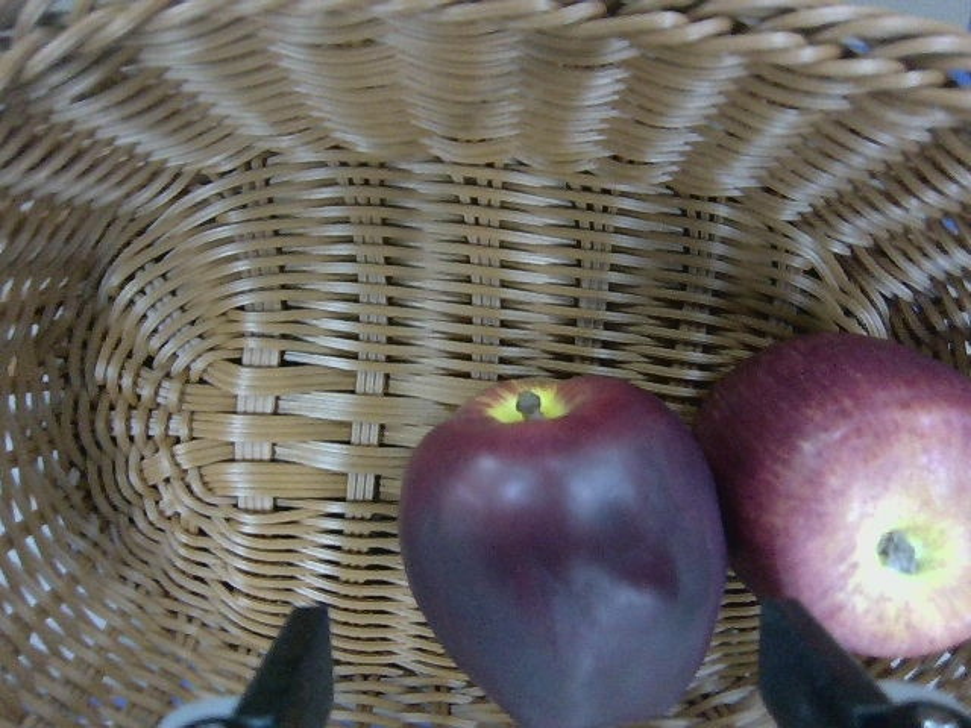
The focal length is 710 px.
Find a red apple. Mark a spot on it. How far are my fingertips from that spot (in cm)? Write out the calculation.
Where the fingertips would meet: pixel (540, 618), depth ≈ 16.0 cm
Red apple: pixel (565, 542), depth ≈ 15.3 cm
Ahead = object depth − fingertip depth = 15.3 − 16.0 = -0.7 cm
Right of the fingertips ≈ 0.5 cm
Down from the fingertips ≈ -1.9 cm
Straight-line distance = √(ahead² + right² + down²) = √((-0.7)² + 0.5² + (-1.9)²) = 2.1 cm
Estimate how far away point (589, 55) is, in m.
0.154
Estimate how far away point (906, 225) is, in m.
0.195
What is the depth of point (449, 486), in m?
0.163
